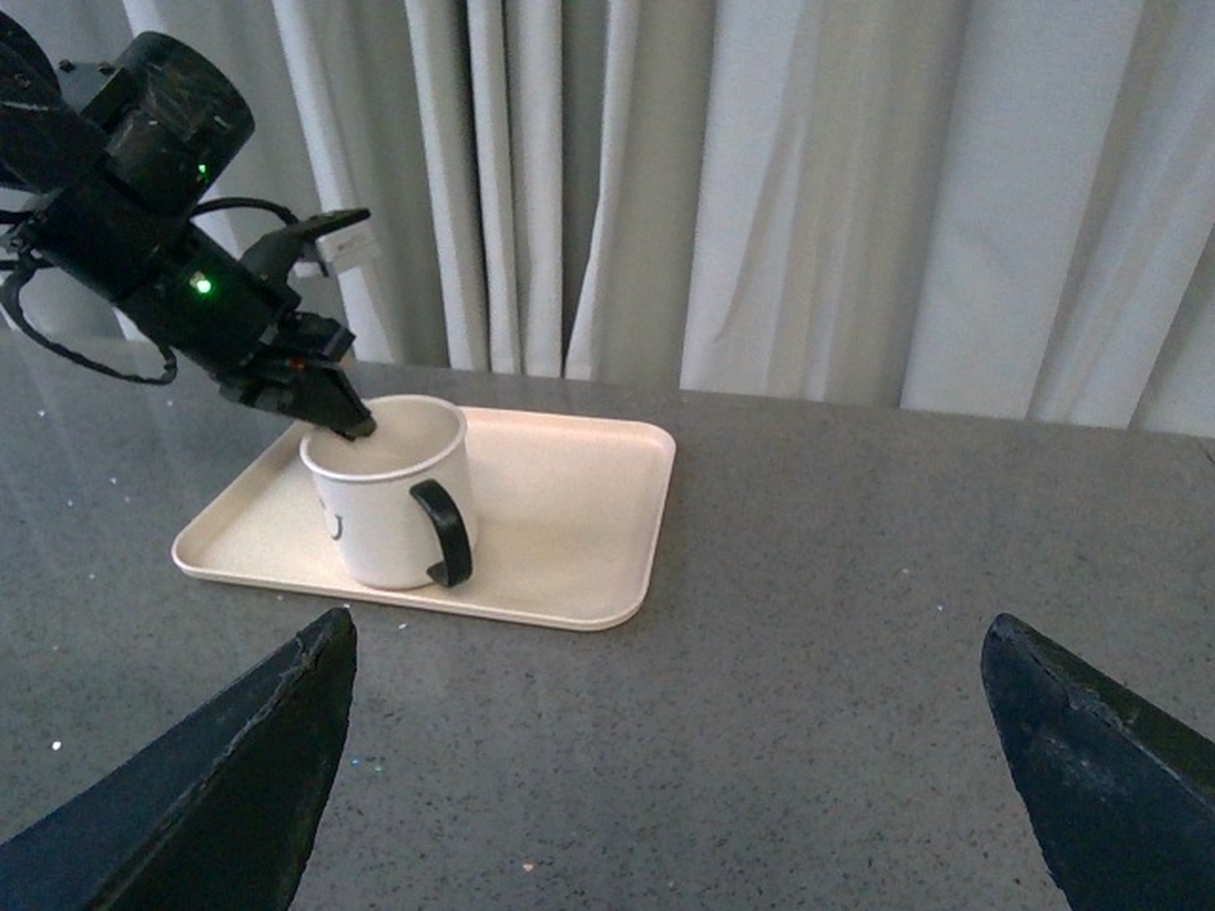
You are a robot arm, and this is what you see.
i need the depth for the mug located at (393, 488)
Approx. 408mm
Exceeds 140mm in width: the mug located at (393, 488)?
No
